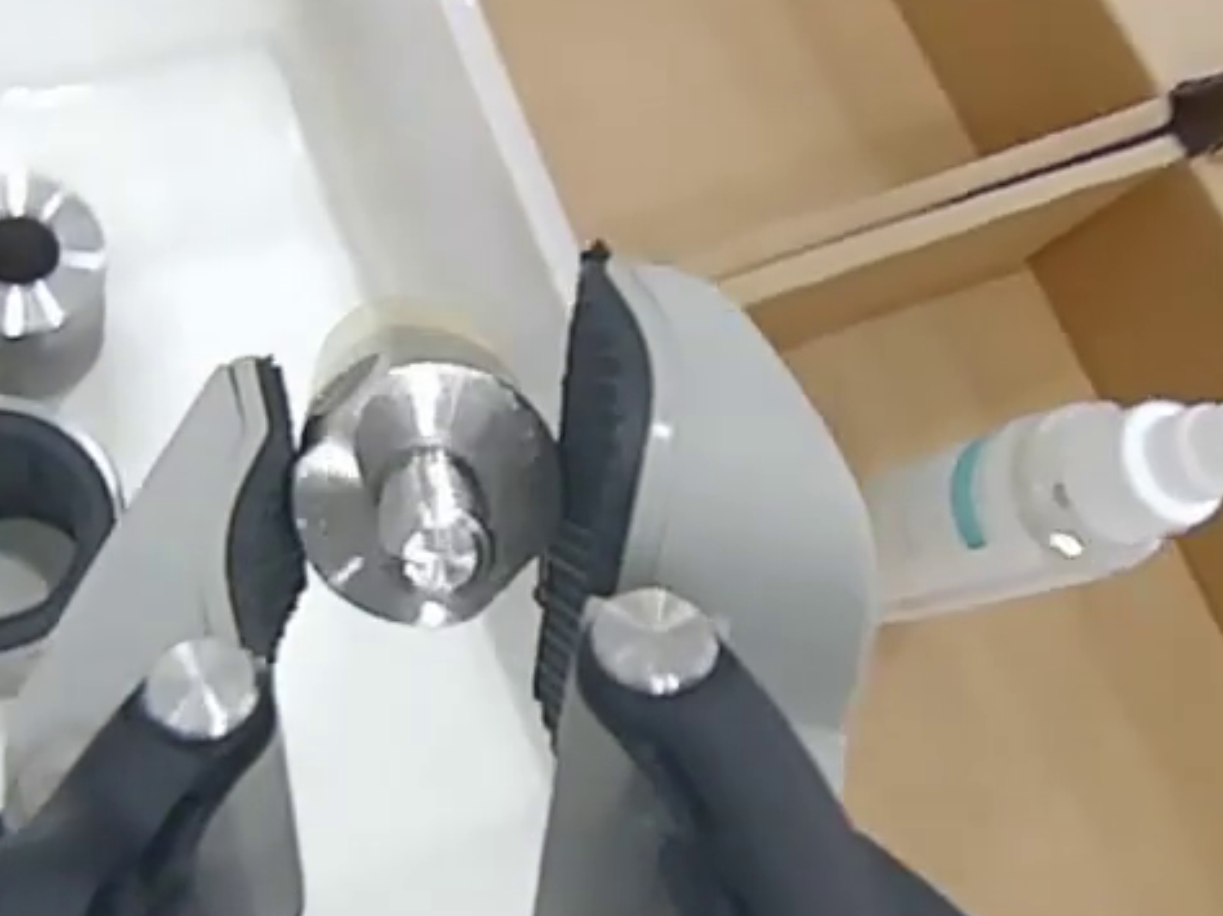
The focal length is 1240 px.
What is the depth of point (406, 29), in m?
0.284
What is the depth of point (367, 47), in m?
0.307
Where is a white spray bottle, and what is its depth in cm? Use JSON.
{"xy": [1069, 496], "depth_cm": 25.8}
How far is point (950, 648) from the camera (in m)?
0.350
